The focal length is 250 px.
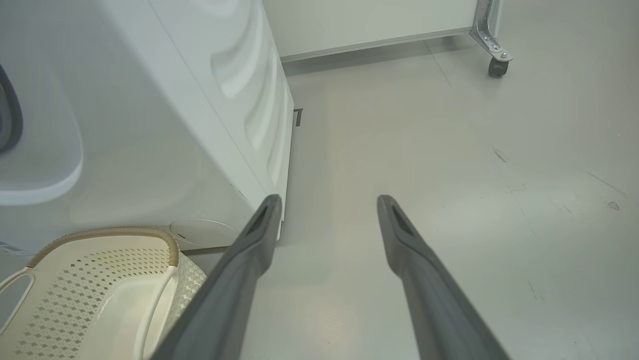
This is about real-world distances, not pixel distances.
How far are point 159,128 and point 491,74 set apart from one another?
819mm

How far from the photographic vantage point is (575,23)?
747mm

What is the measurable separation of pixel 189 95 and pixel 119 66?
60 millimetres

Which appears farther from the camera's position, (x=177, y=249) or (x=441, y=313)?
(x=177, y=249)

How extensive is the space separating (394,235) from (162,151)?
0.265 metres

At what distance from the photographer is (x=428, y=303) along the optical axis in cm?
6.4

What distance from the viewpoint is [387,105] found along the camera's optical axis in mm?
681

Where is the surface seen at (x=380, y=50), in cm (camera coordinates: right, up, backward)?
(23.8, 54.6, -89.0)

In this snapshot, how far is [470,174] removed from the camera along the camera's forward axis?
1.580ft

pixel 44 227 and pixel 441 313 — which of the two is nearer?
pixel 441 313

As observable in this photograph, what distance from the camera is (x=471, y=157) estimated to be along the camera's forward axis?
1.668 feet

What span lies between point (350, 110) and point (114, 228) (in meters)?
0.608

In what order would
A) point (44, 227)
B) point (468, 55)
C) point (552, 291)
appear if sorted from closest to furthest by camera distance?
1. point (552, 291)
2. point (44, 227)
3. point (468, 55)

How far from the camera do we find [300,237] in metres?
0.475

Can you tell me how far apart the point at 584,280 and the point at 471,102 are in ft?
1.527

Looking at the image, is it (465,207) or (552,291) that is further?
(465,207)

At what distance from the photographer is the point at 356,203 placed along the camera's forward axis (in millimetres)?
497

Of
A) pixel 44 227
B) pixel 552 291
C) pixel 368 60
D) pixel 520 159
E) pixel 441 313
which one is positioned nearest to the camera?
pixel 441 313

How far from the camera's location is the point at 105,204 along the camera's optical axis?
333 mm

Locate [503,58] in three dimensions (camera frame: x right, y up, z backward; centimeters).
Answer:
(49.7, 37.0, -62.1)

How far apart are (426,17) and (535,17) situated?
49.0cm

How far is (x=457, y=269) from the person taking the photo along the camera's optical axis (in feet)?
1.221

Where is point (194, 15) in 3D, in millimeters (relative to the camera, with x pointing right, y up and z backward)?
(-134, 205, -267)
